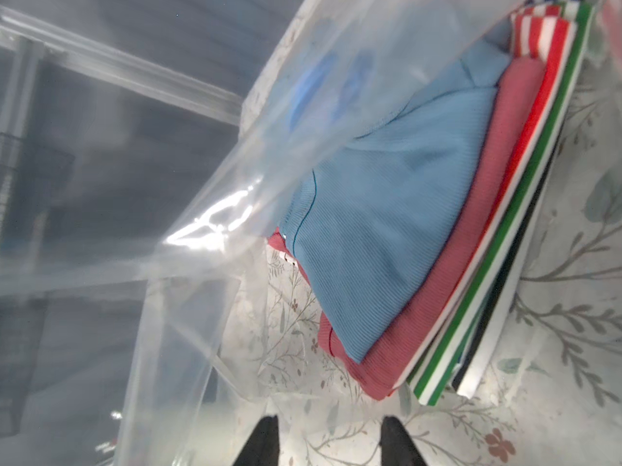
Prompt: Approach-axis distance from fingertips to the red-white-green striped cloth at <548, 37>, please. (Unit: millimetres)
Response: roughly 93mm

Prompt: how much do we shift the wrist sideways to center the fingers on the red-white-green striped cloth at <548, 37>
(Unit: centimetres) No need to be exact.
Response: 9cm to the right

